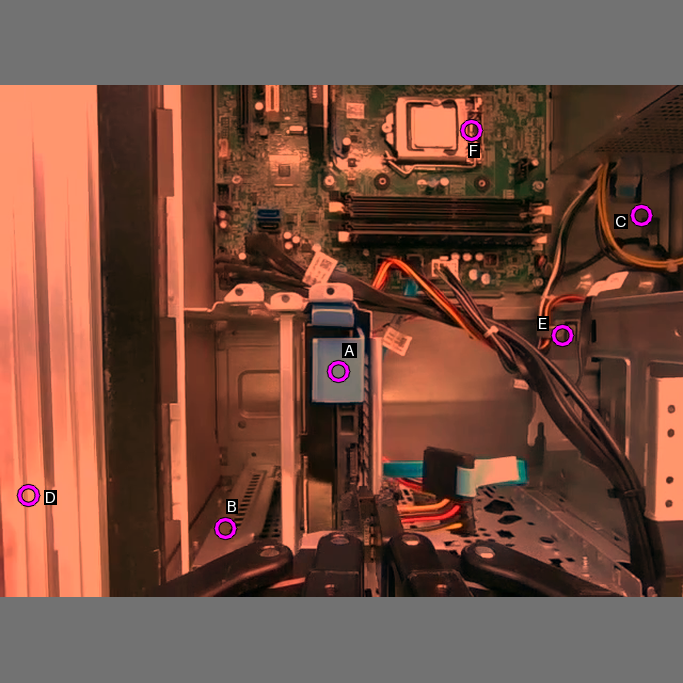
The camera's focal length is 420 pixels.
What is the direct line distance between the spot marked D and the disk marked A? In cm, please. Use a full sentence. Taking depth into account, the spot marked D and the disk marked A are 30.0 cm apart.
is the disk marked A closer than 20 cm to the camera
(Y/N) Y
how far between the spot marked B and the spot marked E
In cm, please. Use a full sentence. In the real scene, the spot marked B and the spot marked E are separated by 24.4 cm, point to point.
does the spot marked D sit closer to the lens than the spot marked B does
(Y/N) N
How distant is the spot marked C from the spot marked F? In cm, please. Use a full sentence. A string stretched from the spot marked F to the spot marked C would measure 15.6 cm.
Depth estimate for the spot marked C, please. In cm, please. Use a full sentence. The spot marked C is at a depth of 33.3 cm.
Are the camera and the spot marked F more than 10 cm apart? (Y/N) Y
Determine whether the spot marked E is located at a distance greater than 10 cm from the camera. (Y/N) Y
